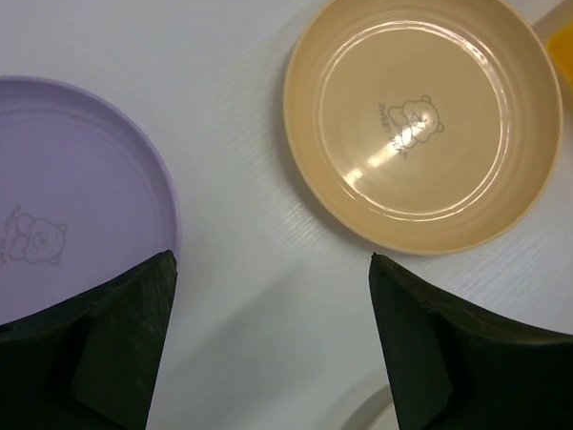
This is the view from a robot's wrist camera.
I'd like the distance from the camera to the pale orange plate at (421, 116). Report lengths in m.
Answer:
approximately 0.277 metres
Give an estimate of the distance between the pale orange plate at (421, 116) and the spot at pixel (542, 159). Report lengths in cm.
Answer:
approximately 9.2 centimetres
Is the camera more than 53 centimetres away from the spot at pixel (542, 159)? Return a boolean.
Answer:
false
